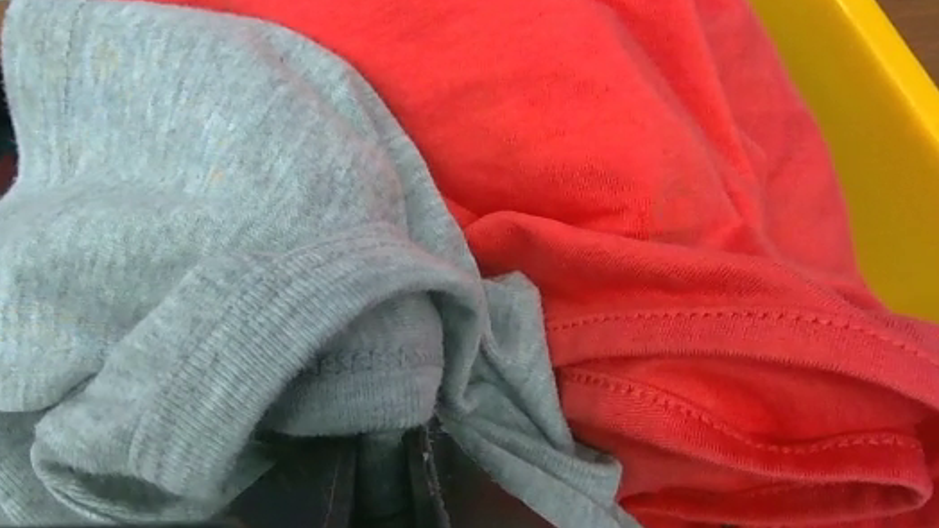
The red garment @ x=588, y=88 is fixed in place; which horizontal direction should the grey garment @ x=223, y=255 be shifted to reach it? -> right
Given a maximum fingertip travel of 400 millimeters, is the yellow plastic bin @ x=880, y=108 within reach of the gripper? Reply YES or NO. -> YES
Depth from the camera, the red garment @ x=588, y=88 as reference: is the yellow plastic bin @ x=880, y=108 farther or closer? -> farther
